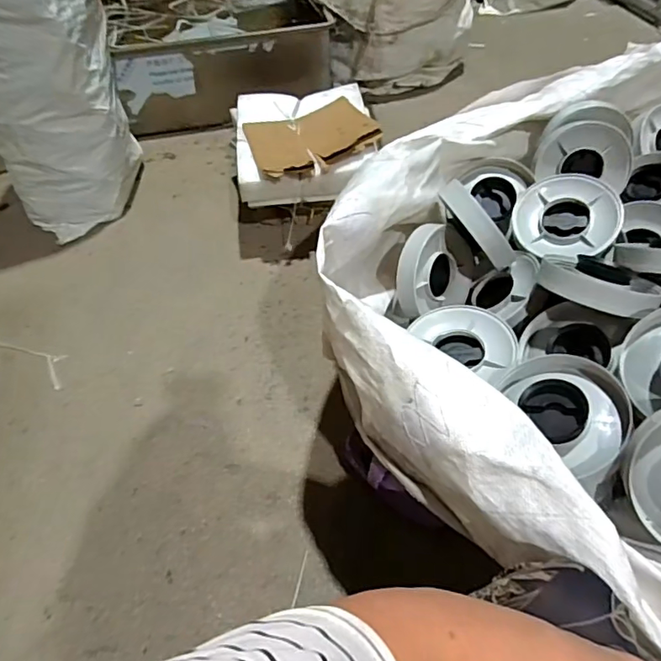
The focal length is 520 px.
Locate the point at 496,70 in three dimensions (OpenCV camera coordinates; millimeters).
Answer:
(672, -1054, 2073)

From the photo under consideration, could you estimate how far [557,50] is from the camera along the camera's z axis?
207.6 centimetres

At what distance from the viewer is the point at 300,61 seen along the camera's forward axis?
1.681 m

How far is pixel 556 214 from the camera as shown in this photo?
837 millimetres

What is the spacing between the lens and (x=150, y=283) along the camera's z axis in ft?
4.270

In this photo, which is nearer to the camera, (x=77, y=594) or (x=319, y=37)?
(x=77, y=594)

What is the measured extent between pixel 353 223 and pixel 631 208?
53.2 cm

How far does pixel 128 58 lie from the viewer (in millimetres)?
1582

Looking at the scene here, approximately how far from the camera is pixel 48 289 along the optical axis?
128.3cm

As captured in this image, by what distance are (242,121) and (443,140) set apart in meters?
0.632

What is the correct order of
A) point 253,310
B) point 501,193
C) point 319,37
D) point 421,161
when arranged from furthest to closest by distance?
point 319,37
point 253,310
point 501,193
point 421,161

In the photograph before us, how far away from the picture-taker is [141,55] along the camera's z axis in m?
1.589

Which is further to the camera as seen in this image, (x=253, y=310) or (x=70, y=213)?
(x=70, y=213)

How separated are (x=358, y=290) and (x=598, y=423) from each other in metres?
0.372

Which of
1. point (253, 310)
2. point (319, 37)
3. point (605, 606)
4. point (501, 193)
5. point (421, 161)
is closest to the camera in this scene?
point (605, 606)

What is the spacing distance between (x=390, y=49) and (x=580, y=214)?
1205 mm

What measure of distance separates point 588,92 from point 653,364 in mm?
561

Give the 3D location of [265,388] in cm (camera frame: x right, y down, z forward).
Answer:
(-13.2, 11.7, 105.6)

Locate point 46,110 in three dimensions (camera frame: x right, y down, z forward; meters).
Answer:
(-0.643, -0.500, 1.173)

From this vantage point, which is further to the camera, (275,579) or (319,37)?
(319,37)

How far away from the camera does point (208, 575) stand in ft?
2.737

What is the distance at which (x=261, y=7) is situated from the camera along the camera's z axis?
194.4cm

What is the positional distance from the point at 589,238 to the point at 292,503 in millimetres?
651
